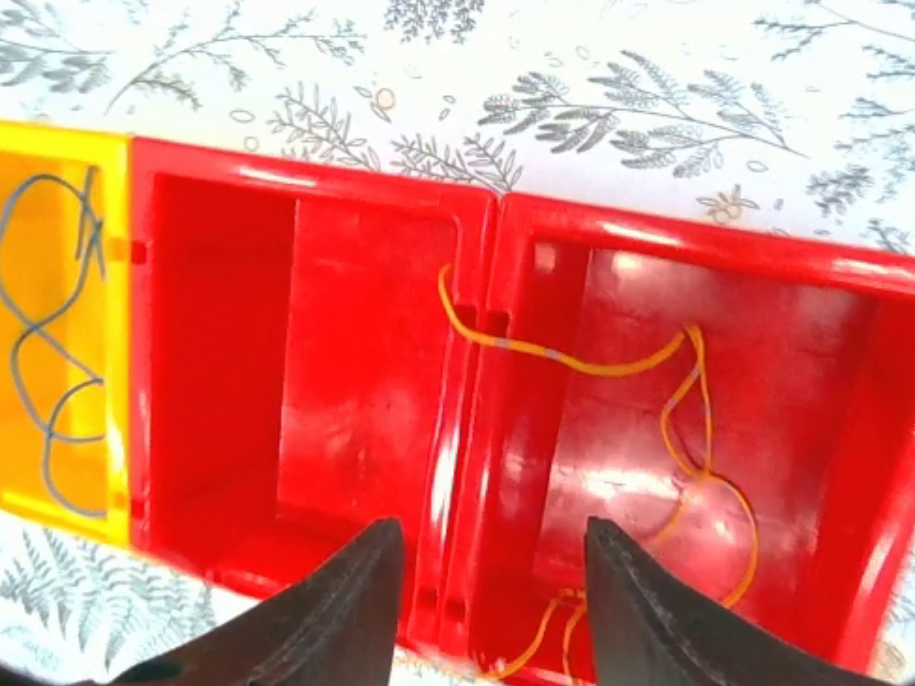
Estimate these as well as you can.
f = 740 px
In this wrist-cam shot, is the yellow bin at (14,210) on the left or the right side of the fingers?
left

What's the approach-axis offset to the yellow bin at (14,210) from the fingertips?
about 18.8 centimeters

